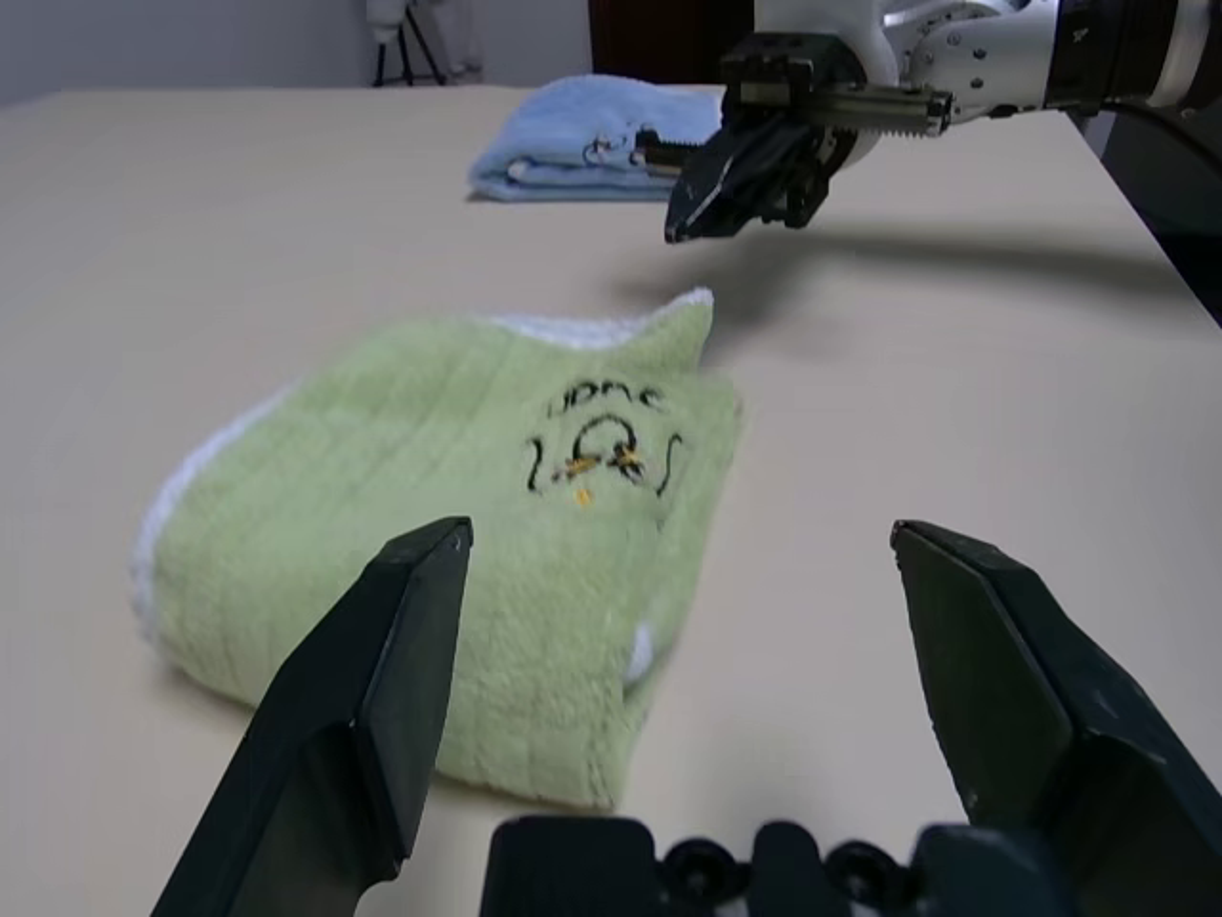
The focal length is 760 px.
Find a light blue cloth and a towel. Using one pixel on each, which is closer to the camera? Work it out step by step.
Light blue cloth: pixel (562, 148), depth ≈ 50.9 cm
Towel: pixel (579, 438), depth ≈ 25.3 cm
Compare the depths: 25.3 < 50.9
Closer: towel
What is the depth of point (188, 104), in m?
0.806
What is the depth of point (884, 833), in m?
0.174
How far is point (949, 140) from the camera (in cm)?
55.9
